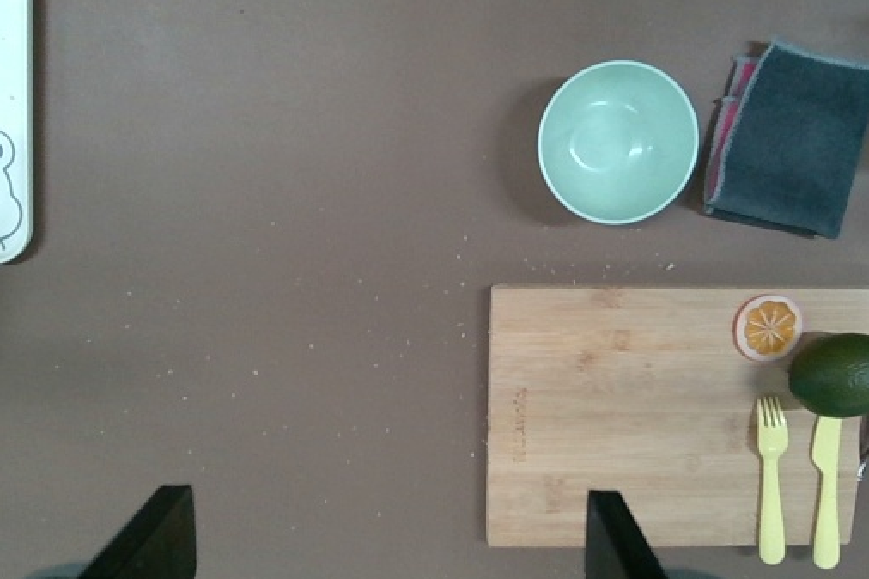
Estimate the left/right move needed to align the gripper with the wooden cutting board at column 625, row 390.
Right 17.2 cm.
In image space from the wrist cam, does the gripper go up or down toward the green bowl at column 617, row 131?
Up.
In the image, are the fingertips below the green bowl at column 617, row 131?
Yes.
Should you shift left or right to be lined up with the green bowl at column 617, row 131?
Right.
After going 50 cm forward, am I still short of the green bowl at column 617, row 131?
No.
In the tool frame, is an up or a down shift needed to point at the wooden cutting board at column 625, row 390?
Down.
